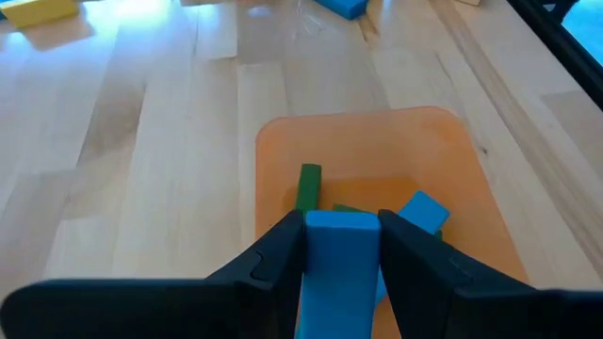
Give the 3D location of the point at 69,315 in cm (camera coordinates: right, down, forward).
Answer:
(-2.8, 1.7, 3.6)

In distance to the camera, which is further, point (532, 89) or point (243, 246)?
point (532, 89)

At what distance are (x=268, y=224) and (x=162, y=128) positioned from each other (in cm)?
14.0

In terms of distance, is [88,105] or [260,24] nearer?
[88,105]

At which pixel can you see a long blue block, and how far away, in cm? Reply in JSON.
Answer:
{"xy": [340, 254], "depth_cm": 9.6}

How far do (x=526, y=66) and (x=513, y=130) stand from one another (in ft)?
0.301

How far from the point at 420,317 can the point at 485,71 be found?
0.311m

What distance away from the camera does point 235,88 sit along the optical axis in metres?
0.302

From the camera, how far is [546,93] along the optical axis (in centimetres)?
28.5

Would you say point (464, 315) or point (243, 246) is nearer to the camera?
point (464, 315)

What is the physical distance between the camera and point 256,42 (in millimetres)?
339

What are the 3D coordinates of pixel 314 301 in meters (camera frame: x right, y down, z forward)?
(0.003, 0.042, 0.099)

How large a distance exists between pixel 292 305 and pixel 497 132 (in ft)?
0.856

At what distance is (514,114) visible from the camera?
10.73 inches

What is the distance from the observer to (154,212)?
0.235 meters

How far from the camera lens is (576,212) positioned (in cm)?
22.3

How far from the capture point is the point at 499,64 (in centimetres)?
30.7

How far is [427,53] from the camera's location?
1.047 feet
